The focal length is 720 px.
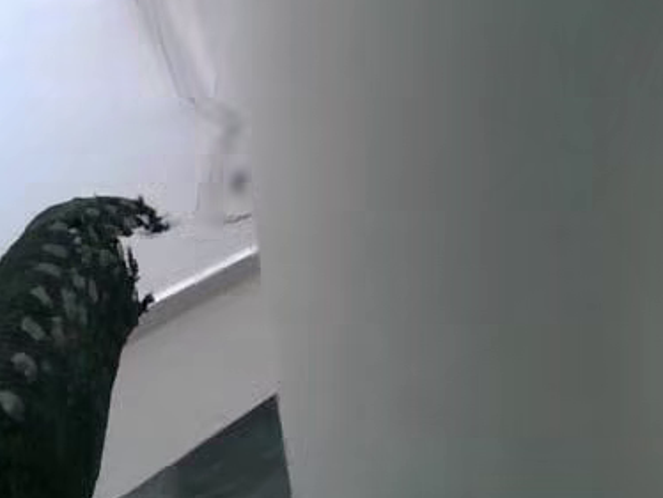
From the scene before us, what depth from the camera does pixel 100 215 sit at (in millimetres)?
88

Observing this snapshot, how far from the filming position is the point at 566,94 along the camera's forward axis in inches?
1.41

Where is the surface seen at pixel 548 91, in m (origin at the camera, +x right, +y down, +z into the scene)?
(0.011, -0.008, 0.036)

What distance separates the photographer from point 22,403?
0.065m

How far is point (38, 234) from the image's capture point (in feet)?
0.265

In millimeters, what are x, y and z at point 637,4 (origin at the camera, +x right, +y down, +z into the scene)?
(14, -11, 33)

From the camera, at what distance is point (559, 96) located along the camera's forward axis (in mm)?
36

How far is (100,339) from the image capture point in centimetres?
7.6

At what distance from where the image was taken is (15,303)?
69 millimetres

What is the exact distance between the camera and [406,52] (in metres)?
0.036

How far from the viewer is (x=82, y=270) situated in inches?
3.03

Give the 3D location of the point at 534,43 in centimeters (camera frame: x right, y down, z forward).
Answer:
(1.0, -1.0, 3.5)
